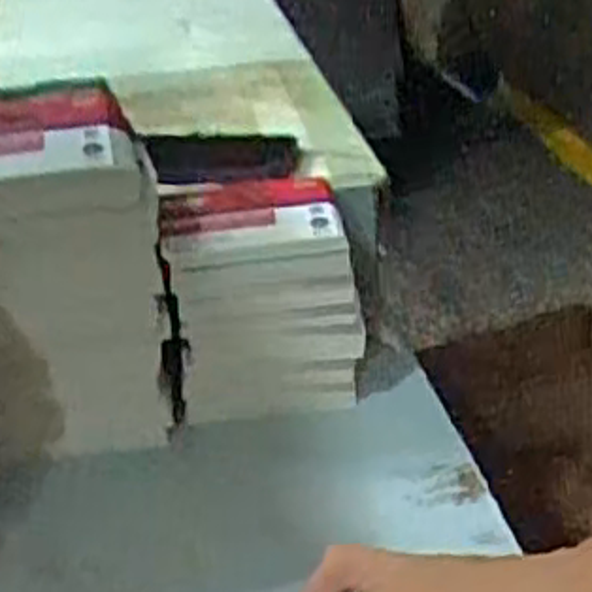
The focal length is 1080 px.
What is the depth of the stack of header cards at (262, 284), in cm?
65.2
